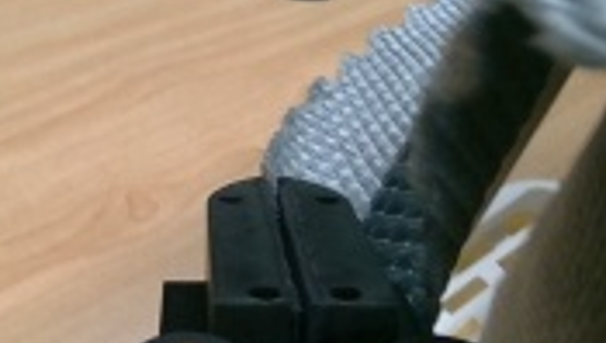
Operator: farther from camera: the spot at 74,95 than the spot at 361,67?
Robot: yes
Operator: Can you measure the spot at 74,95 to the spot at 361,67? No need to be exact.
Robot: ~164 mm
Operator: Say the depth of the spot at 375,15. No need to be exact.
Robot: ~392 mm
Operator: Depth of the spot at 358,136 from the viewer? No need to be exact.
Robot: ~149 mm
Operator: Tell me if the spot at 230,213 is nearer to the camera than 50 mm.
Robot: no
